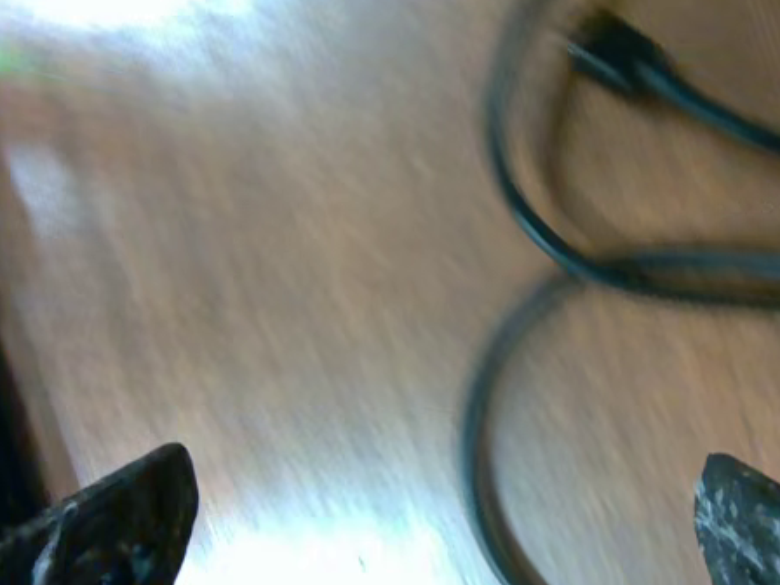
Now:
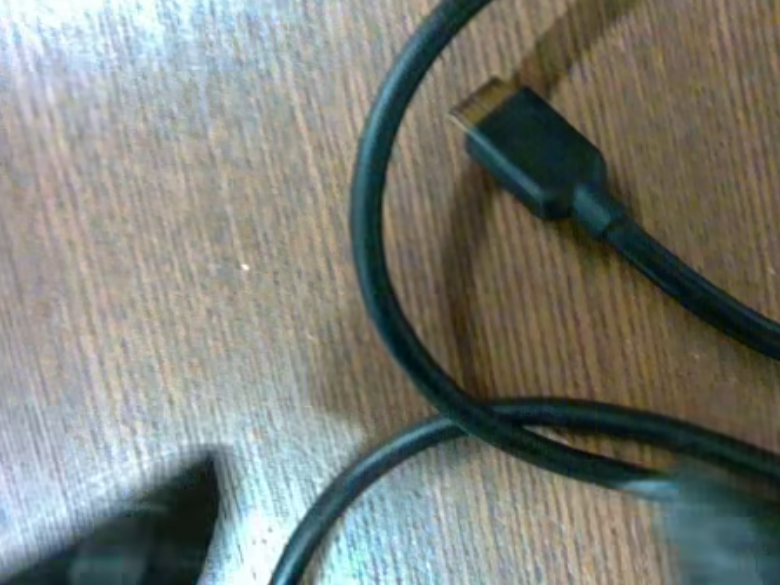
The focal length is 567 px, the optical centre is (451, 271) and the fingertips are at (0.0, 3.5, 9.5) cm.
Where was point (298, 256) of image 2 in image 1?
[454, 152]
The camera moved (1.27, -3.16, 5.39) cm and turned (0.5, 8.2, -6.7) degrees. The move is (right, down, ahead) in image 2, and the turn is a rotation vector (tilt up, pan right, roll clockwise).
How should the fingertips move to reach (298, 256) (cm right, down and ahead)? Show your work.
Same point in image 1: (454, 152)
Lens distortion: small
With the camera's turn undone = (454, 152) rotated by (-0.5, -8.2, 6.7) degrees = (386, 153)
Parallax in y = 153 - 256 = -103 px
Pixels from centre = 153 - 271 = -118 px
Depth = (focal length * move down - pixels from centre * move ahead) / parallax = (567 * (-3.16) - (-118) * 5.39) / (-103) = (-1791.72 - (-636.02)) / (-103) = -1155.7 / (-103) = 11.2 cm
Right of the camera = (x - centre x) * depth / focal length = (298 - 451) * 11.2 / 567 = -3.0 cm
Down from the camera = (y - centre y) * depth / focal length = (256 - 271) * 11.2 / 567 = -0.3 cm
Offset = (right, down, depth) - fingertips = (-3.0, -0.3, 11.2) - (0.0, 3.5, 9.5) = (-3.0, -3.8, 1.7) cm
Between the fingers? no
